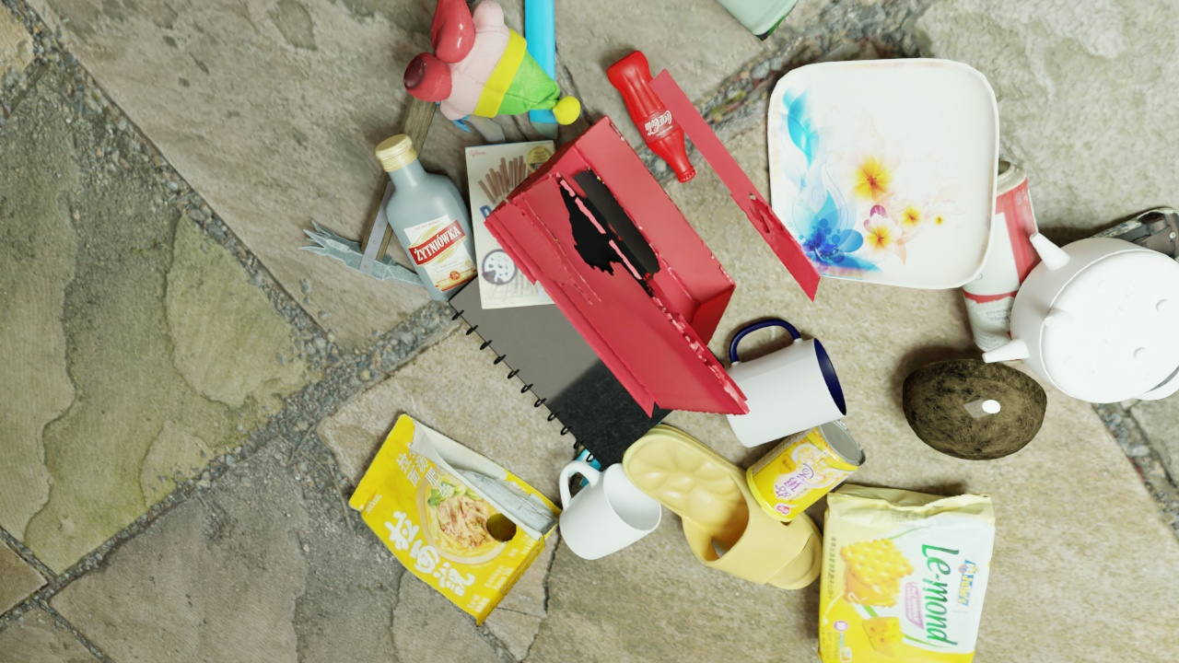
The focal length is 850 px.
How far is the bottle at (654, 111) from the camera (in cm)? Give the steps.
Opposite edges: (621, 58), (691, 179)
Physical span: about 12.2 cm
Apparent span = sqrt((691 - 621)^2 + (179 - 58)^2) = 140 px
Depth = focal length * physical span / apparent span = 850 * 12.2 / 140 = 74.1 cm
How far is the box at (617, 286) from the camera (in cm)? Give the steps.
Opposite edges: (545, 163), (746, 412)
Physical span: about 25.3 cm
Apparent span = sqrt((746 - 545)^2 + (412 - 163)^2) = 320 px
Depth = focal length * physical span / apparent span = 850 * 25.3 / 320 = 67.2 cm
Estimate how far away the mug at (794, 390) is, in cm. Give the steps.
Opposite edges: (766, 317), (766, 443)
Physical span: about 12.1 cm
Apparent span = 443 - 317 = 126 px
Depth = focal length * physical span / apparent span = 850 * 12.1 / 126 = 81.6 cm
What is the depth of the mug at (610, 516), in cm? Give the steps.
Opposite edges: (560, 514), (661, 514)
Physical span: about 11.1 cm
Apparent span = 661 - 560 = 101 px
Depth = focal length * physical span / apparent span = 850 * 11.1 / 101 = 93.4 cm
